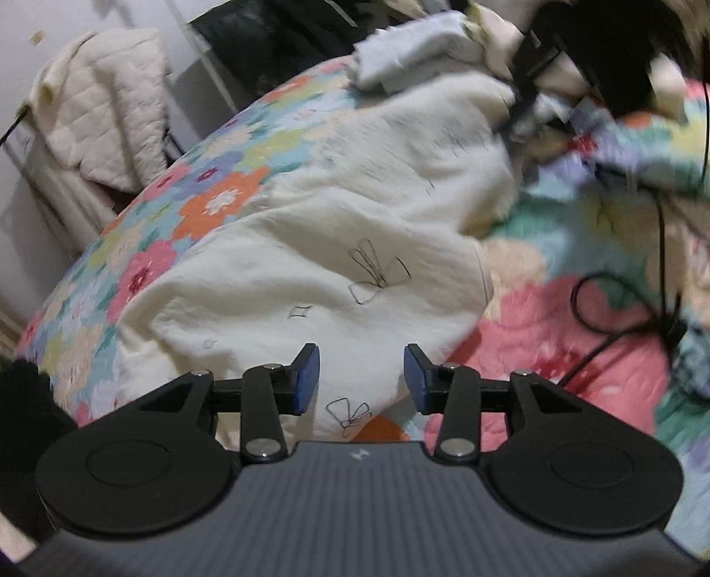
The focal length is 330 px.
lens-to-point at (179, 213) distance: 50.8 centimetres
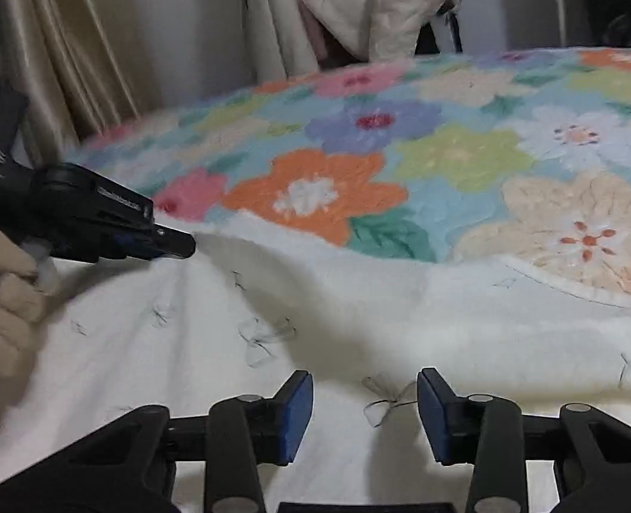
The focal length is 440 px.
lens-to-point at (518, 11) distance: 106.4 centimetres
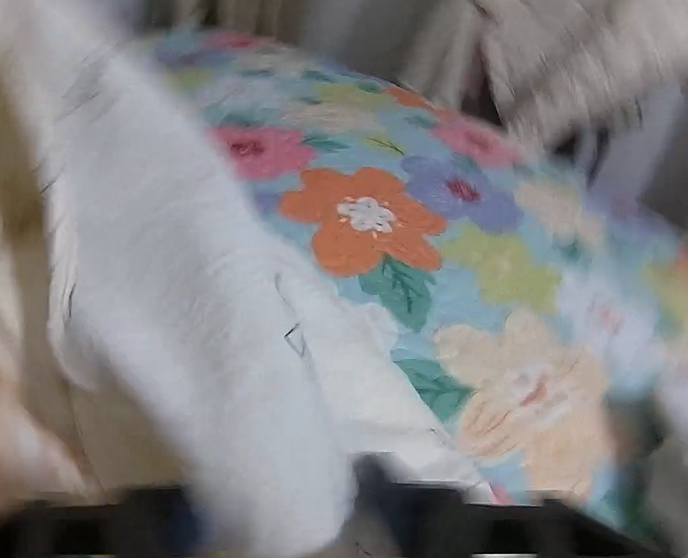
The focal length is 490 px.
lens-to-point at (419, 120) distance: 77.4 centimetres
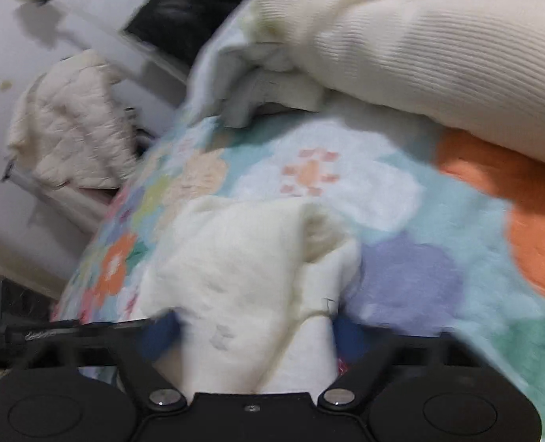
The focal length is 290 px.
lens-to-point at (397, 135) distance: 17.5 centimetres
